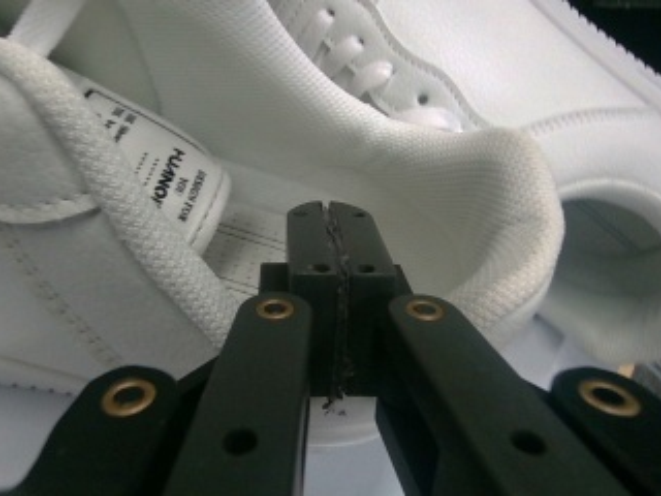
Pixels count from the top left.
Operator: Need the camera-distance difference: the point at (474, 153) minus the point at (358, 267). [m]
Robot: Around 0.025m deeper.
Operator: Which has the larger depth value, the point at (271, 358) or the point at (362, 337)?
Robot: The point at (362, 337) is further.
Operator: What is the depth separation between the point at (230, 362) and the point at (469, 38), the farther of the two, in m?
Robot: Depth difference is 0.098m.
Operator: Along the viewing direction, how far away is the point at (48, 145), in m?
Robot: Looks like 0.084m.
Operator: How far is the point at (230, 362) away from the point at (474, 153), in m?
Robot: Looks like 0.080m.
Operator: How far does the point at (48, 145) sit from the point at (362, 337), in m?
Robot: Best guess: 0.072m.
